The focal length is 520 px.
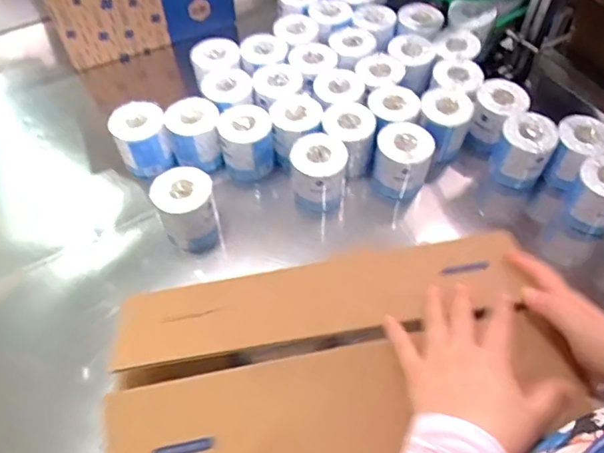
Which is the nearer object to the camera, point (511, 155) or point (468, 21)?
point (511, 155)

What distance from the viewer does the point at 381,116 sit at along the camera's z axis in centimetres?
103.5

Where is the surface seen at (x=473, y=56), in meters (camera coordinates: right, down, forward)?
(0.395, -0.393, 1.202)

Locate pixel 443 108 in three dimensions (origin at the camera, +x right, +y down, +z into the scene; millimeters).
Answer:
(291, -242, 1068)

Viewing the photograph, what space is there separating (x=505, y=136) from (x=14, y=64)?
1229 millimetres

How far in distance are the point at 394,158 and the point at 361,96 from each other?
187 mm

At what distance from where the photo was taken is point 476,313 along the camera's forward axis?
46.0cm

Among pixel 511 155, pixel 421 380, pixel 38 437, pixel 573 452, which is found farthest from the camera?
pixel 511 155

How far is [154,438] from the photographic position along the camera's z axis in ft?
1.385

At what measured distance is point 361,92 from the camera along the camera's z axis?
1087mm

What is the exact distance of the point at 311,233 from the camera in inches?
45.55

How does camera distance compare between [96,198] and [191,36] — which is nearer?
[191,36]

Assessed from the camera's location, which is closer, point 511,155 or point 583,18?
point 511,155

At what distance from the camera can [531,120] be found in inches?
41.73

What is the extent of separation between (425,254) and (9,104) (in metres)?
1.322

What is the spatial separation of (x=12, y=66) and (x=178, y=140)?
0.696m

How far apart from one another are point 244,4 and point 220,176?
1273 millimetres

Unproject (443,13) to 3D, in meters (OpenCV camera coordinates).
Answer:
(0.348, -0.521, 1.278)

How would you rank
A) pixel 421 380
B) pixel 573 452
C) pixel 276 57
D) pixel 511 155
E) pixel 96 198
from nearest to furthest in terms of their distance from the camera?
pixel 573 452 → pixel 421 380 → pixel 511 155 → pixel 276 57 → pixel 96 198

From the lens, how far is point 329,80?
109.7cm

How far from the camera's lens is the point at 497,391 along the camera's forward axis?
0.385 metres

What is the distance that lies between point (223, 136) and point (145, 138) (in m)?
0.146

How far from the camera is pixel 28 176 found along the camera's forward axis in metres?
1.543
